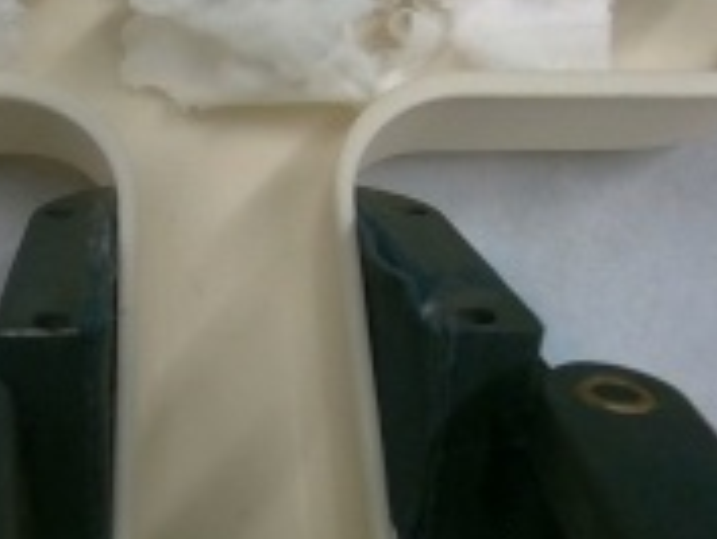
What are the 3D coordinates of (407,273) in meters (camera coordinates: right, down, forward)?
(0.004, 0.000, 0.085)

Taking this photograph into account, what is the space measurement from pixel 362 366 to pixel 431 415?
16 mm

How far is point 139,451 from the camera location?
9.2 centimetres

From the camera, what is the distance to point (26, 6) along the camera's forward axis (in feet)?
0.338

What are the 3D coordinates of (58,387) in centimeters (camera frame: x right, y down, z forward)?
(-2.5, 1.0, 6.9)

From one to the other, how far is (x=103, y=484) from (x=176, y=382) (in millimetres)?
24

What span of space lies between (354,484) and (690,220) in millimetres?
69

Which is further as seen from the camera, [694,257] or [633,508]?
[694,257]

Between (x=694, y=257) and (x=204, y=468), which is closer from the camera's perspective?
(x=204, y=468)

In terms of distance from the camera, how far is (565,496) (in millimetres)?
69

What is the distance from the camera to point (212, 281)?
0.328 ft

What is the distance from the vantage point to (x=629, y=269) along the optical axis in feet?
0.429

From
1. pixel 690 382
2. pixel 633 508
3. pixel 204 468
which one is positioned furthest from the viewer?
pixel 690 382

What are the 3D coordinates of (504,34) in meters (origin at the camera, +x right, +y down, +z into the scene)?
(0.016, -0.027, 0.109)

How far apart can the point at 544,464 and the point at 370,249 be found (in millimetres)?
28

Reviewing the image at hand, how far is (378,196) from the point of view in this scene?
100 mm

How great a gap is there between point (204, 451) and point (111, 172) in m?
0.032

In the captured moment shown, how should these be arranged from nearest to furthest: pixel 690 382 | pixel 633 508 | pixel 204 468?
pixel 633 508
pixel 204 468
pixel 690 382

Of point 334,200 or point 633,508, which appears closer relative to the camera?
point 633,508

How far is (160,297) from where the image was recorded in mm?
98

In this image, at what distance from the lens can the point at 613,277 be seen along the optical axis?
13.0 centimetres

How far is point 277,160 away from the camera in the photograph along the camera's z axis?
0.106 metres

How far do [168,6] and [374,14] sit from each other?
0.024 m
